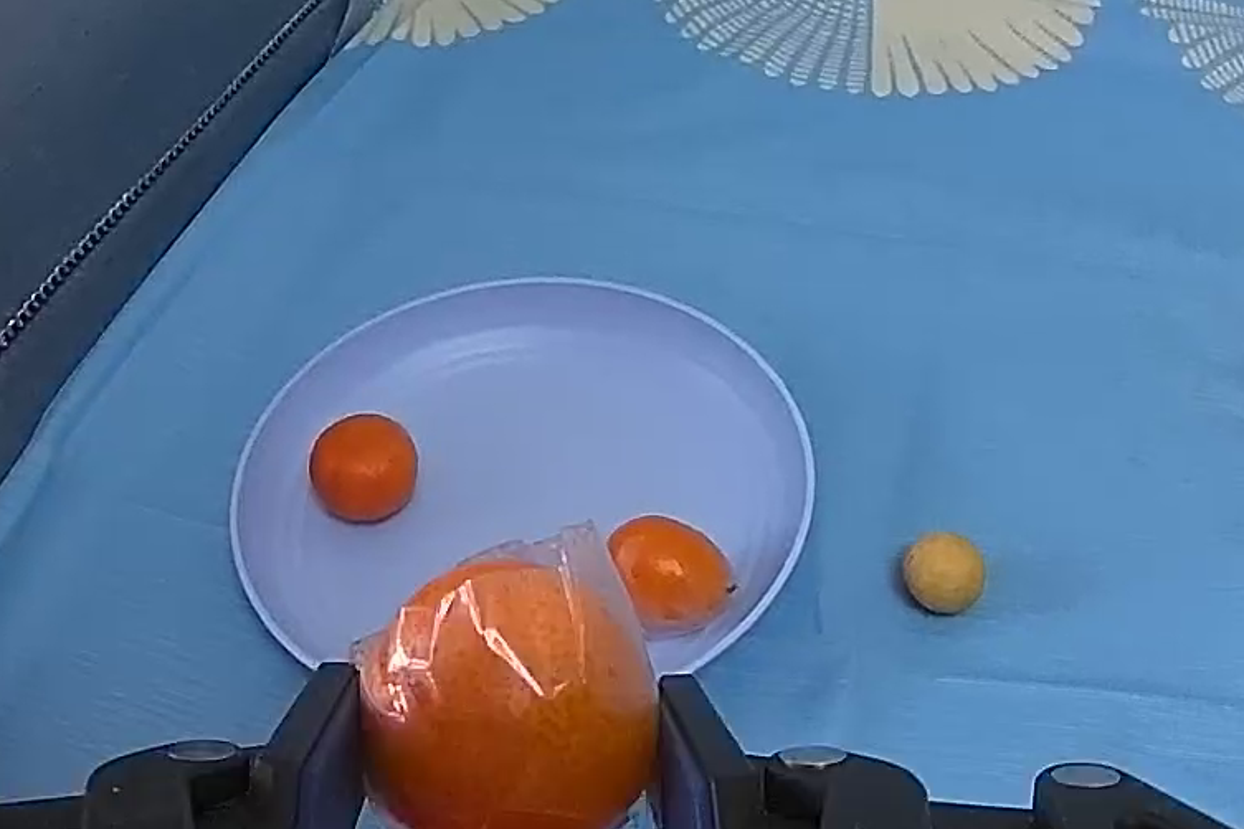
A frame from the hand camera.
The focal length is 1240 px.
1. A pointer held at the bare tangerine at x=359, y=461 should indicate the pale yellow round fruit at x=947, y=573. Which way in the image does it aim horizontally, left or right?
right
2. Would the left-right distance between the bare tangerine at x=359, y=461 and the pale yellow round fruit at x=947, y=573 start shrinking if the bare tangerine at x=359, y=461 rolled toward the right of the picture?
yes
